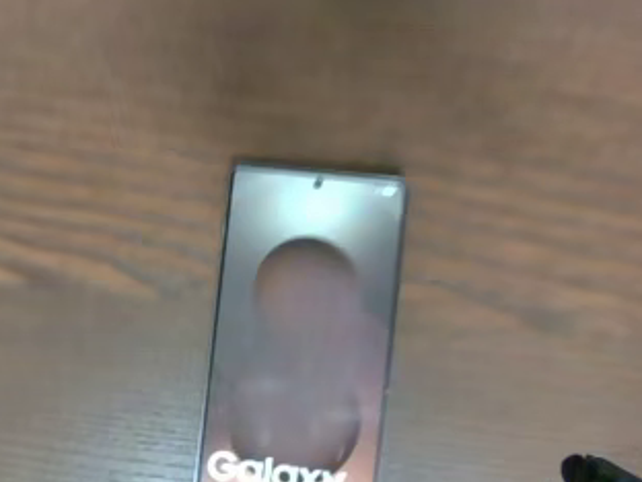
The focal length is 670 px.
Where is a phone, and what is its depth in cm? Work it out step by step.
Position in the image: (315, 221)
Opposite edges: (213, 353), (387, 371)
Size in the image = √((387 − 213)² + (371 − 353)²) = 175 px
True size ≈ 7.4 cm
Depth = focal length × true size ÷ size in the image = 670 × 7.4 ÷ 175 = 28.3 cm
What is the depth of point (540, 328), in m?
0.289
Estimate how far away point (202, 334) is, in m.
0.297
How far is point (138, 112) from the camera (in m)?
0.305
